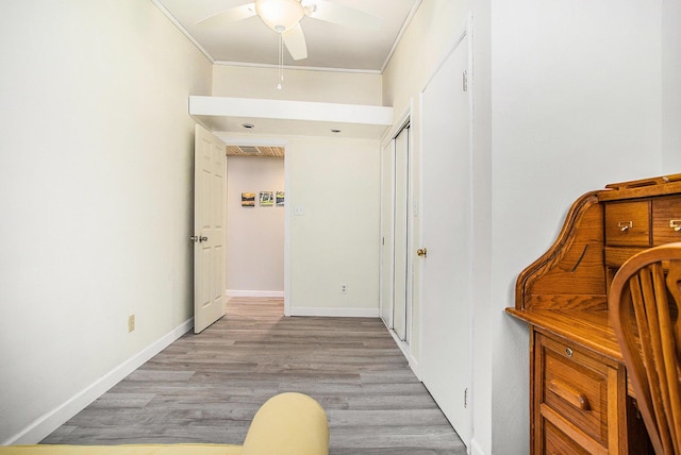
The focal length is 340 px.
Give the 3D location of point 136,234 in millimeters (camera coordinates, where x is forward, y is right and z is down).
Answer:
(2420, -1468, 50)

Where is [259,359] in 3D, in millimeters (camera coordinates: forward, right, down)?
(2590, -628, 1022)

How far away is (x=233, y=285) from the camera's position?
527 cm

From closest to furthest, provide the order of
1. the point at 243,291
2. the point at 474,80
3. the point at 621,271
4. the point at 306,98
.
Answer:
the point at 621,271
the point at 474,80
the point at 306,98
the point at 243,291

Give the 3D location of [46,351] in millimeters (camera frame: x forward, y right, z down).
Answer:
(1646, -1442, 607)

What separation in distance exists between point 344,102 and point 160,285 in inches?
107

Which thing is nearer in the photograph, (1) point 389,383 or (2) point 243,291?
(1) point 389,383

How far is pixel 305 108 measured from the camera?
3318 mm

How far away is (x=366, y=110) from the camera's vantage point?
3.38 m

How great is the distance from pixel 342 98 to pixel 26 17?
9.32 feet

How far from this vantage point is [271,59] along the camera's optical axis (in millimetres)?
3672

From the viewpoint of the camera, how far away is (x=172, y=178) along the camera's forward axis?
9.67 ft

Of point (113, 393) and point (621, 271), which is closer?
point (621, 271)

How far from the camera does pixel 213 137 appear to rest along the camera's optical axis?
3.47 meters

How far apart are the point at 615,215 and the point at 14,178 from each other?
2.41 metres

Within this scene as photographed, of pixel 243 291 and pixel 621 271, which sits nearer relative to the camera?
pixel 621 271

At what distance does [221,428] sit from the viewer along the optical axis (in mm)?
1679

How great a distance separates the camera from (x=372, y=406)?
1.92m

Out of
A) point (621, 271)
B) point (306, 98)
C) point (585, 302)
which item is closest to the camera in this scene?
point (621, 271)

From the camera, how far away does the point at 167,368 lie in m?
2.41

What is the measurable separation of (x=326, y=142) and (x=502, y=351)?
10.4 feet

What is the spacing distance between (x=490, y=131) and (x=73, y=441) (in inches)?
90.6

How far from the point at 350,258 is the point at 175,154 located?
2.15 meters
